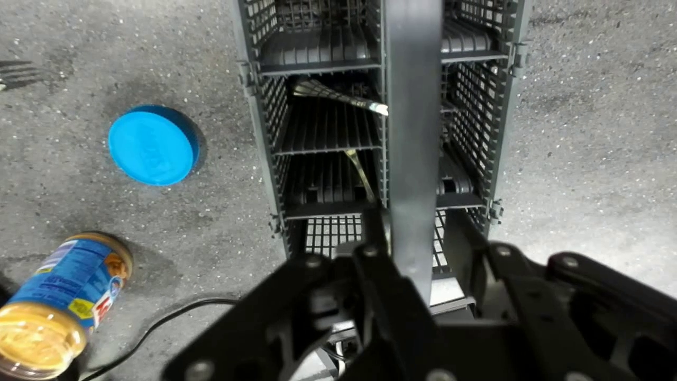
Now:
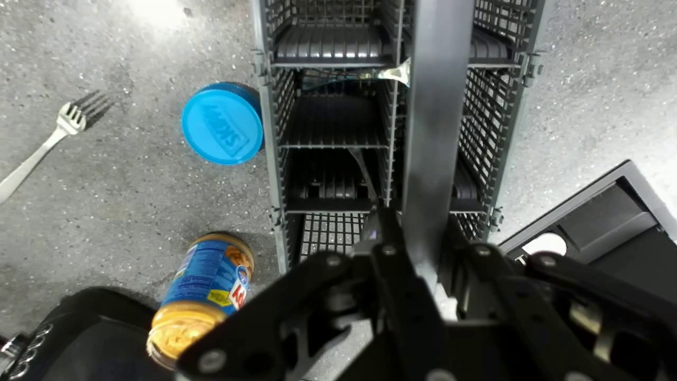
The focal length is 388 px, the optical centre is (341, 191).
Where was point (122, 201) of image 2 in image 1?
[9, 170]
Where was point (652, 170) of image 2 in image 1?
hidden
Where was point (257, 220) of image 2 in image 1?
[151, 236]
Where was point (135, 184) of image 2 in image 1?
[32, 161]
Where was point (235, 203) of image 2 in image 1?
[135, 214]
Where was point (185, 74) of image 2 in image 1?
[133, 86]
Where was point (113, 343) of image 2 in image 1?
out of view
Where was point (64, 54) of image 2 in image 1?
[7, 15]
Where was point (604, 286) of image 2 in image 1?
on the gripper
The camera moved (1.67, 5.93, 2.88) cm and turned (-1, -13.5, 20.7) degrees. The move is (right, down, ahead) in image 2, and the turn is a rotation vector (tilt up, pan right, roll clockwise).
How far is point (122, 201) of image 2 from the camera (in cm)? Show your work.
Match in image 1: (9, 170)
Lens distortion: small
With the camera's turn undone = (9, 170) rotated by (1, 13.5, -20.7) degrees = (152, 253)
Shift in y = 253 - 201 = 52 px
Pixels from centre = 253 - 191 = 62 px
Depth = (focal length · move down - pixels from centre · move ahead) / shift = (388 · 5.93 - 62 · 2.88) / 52 = (2300.84 - 178.56) / 52 = 2122.28 / 52 = 40.8 cm
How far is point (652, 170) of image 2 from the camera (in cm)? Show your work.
Match in image 1: hidden, so can't triangulate
Estimated depth ≈ 39.0 cm
